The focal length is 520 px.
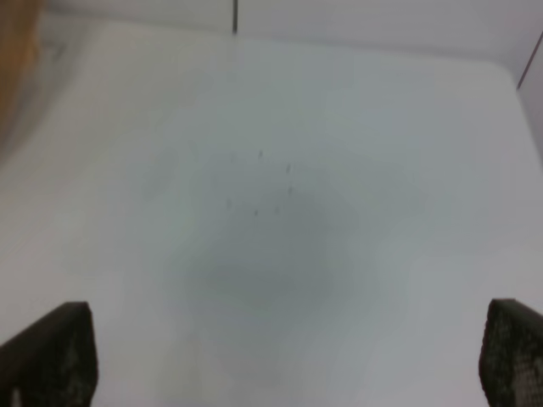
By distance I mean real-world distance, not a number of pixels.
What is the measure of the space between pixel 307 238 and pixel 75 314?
1.253ft

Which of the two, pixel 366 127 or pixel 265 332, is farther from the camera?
pixel 366 127

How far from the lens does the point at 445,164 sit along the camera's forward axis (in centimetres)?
55.7

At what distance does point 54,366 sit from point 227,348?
0.321m

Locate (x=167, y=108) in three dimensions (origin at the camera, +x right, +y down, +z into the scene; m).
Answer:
(-0.121, -0.110, 0.593)

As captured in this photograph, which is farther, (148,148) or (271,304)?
(148,148)

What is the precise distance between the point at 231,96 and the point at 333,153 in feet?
0.481

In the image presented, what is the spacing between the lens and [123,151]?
0.543m

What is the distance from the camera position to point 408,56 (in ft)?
2.271

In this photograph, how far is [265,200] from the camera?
20.04 inches

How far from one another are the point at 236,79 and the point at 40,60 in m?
0.239

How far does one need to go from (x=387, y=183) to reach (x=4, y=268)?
14.37 inches

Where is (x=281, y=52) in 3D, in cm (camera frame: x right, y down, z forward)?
(1.0, -19.9, 68.0)

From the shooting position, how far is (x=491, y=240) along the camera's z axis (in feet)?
1.615

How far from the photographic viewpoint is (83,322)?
0.109 meters

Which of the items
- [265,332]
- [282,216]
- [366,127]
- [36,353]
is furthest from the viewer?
[366,127]

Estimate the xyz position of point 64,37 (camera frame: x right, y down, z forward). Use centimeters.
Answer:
(-26.9, -21.5, 67.3)

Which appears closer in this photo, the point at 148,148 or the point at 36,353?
the point at 36,353

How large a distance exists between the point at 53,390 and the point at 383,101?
0.577m

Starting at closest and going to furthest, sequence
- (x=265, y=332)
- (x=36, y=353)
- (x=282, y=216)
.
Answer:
(x=36, y=353) → (x=265, y=332) → (x=282, y=216)

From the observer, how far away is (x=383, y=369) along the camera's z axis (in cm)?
40.2

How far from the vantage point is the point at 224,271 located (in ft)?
1.484

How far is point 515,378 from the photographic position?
0.344 feet
